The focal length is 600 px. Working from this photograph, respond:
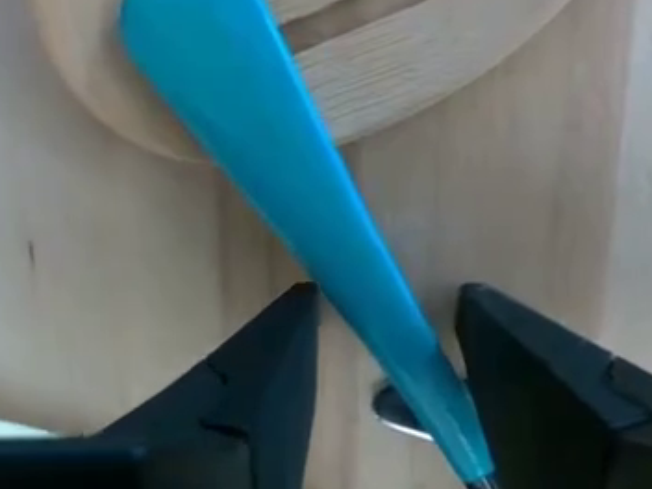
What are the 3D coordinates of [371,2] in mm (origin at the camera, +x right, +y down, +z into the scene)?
(7, -35, 86)

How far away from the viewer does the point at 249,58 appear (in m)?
0.081

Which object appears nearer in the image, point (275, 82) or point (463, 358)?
point (275, 82)

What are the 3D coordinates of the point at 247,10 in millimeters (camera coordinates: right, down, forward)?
(-10, -31, 79)

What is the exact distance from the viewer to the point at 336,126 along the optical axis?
90 millimetres

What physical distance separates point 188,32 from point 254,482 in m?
0.057

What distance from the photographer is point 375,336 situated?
3.57 inches

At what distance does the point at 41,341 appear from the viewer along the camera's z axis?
0.103 m

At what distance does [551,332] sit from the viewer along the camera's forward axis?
3.34 inches

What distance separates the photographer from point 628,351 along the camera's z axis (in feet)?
0.330

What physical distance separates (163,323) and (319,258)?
3.1 centimetres

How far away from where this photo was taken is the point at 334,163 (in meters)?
0.084

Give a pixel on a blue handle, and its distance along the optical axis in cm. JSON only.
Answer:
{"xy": [258, 87], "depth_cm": 8.1}

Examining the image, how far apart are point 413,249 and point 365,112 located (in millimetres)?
23

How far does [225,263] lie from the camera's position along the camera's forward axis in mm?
97

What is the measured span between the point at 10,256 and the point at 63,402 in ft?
0.088
